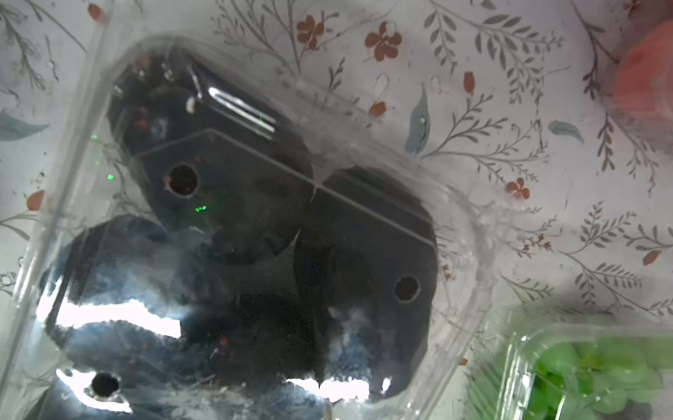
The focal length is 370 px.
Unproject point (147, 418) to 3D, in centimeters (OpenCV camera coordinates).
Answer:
(-6.5, 6.7, 12.0)

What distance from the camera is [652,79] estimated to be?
0.186 m

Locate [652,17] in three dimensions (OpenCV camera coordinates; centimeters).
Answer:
(16.6, -9.3, 21.0)

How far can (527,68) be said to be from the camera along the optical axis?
0.675 ft

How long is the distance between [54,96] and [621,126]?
294 mm

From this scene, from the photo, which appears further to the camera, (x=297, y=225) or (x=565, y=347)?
(x=565, y=347)

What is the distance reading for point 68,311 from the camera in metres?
0.107

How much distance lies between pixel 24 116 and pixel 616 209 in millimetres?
318

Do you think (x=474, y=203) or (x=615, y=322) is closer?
(x=474, y=203)

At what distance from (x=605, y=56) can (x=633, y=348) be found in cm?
14.5

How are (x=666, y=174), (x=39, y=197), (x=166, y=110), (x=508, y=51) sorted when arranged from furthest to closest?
(x=666, y=174) → (x=508, y=51) → (x=39, y=197) → (x=166, y=110)

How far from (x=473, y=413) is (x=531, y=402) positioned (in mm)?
51

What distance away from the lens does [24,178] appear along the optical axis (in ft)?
0.570

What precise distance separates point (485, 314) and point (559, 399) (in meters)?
0.055

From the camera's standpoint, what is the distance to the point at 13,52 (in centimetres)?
16.7

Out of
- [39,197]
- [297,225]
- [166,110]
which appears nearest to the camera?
[166,110]

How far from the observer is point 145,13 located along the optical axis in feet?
0.568

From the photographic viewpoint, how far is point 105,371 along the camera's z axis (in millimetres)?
113

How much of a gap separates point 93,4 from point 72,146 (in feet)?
0.195

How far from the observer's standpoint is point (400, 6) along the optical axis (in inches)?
7.51

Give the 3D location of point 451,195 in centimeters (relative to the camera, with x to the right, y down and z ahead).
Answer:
(6.3, -0.7, 20.9)

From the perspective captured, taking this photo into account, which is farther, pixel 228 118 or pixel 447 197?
pixel 447 197

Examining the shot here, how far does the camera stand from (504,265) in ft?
0.721
